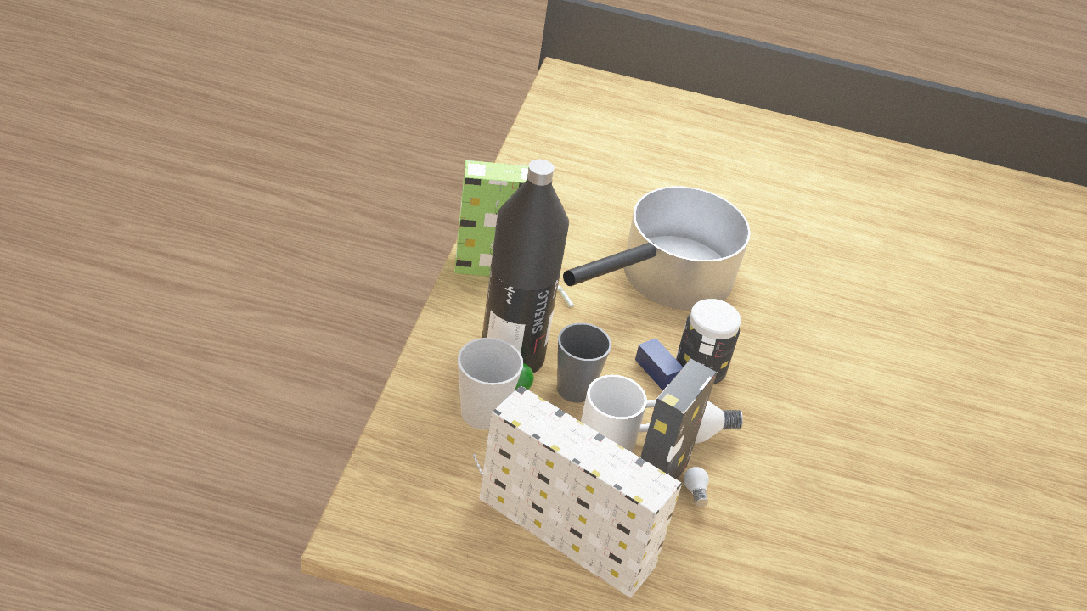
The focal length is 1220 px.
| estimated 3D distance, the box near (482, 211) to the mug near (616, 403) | 33 cm |
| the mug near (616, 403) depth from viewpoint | 155 cm |
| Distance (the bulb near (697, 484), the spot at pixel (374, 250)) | 177 cm |
